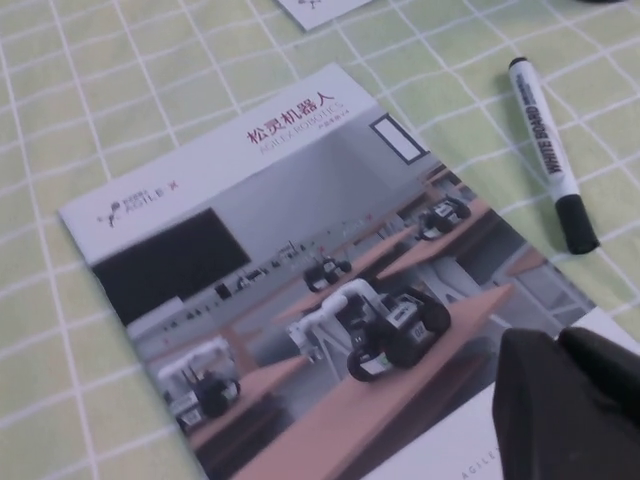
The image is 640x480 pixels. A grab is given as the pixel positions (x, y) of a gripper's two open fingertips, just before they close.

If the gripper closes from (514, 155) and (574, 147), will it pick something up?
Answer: Yes

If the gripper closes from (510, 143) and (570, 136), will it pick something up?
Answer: Yes

